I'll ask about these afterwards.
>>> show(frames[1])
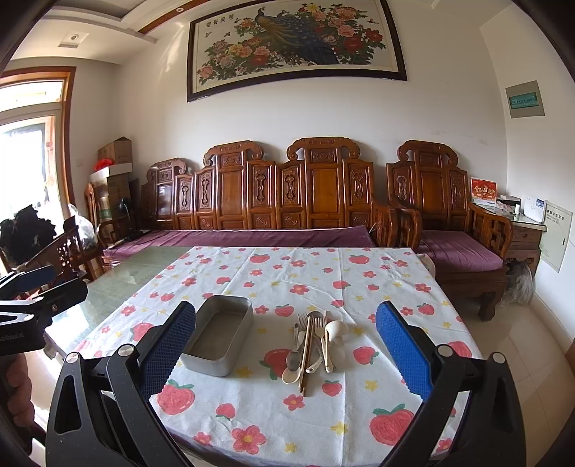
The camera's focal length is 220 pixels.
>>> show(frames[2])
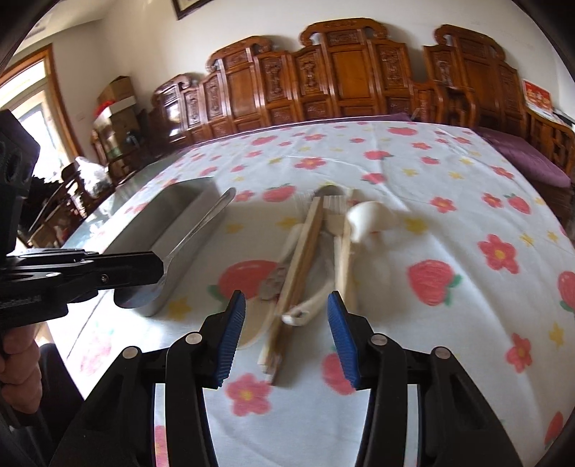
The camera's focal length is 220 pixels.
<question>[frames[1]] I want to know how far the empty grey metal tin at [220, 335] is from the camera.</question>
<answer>0.47 metres</answer>
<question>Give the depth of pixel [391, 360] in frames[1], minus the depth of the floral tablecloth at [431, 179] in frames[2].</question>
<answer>0.09 metres</answer>
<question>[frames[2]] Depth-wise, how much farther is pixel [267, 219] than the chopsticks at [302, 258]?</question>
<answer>0.08 metres</answer>
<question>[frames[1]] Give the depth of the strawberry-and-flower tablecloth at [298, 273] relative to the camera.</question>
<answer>0.73 metres</answer>
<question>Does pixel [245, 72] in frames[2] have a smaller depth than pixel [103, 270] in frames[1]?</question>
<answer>yep</answer>
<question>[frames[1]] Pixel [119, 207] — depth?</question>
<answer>1.63 metres</answer>
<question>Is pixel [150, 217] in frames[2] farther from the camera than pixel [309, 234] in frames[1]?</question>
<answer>nope</answer>
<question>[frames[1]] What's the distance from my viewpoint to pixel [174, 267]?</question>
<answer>0.83 metres</answer>
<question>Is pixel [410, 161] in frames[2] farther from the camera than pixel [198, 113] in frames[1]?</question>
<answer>nope</answer>
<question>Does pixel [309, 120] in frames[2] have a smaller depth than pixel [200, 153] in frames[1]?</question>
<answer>yep</answer>
